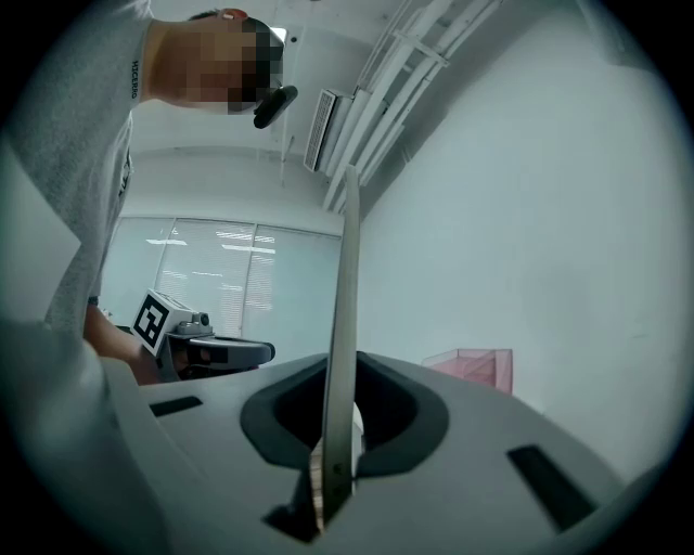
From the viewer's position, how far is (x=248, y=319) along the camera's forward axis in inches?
56.68

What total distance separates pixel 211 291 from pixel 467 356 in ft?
6.901

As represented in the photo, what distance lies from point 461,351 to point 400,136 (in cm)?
191.6

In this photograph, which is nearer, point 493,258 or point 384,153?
point 493,258

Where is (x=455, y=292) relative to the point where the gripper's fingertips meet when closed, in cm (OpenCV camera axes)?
(61.6, 4.5, 71.2)

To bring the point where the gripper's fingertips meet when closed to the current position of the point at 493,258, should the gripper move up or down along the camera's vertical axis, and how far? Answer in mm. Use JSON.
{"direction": "up", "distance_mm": 129}

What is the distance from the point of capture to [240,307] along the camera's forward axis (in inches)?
56.66

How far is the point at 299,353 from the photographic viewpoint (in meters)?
1.530

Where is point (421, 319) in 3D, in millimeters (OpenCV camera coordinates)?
(505, 304, 1042)

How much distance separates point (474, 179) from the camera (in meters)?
0.687

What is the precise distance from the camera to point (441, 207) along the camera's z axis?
36.41 inches

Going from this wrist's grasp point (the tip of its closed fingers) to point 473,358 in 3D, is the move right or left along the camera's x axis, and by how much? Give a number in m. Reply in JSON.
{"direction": "right", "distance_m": 0.625}

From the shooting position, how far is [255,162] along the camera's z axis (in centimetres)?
182.7

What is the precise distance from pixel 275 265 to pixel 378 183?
1.466 m

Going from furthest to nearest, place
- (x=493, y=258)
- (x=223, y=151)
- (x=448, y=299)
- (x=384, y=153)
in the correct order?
(x=223, y=151) > (x=384, y=153) > (x=448, y=299) > (x=493, y=258)

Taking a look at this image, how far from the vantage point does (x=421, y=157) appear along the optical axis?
1081 mm

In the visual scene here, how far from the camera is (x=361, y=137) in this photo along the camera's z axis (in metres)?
1.112

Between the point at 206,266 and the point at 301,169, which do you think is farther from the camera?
the point at 301,169

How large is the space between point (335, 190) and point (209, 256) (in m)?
1.540

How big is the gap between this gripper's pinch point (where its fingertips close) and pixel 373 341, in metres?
1.587

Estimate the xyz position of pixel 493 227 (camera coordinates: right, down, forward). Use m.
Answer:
(0.705, -0.229, 0.616)

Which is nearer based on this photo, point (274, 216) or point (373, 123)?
point (373, 123)

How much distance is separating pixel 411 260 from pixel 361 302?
34.03 inches

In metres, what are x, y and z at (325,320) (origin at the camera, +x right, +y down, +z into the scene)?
(-0.226, 0.486, 1.699)

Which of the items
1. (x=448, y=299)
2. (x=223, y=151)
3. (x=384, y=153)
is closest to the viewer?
(x=448, y=299)

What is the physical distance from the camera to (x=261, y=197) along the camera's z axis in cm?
176.0

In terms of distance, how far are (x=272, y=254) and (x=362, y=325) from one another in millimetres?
1258
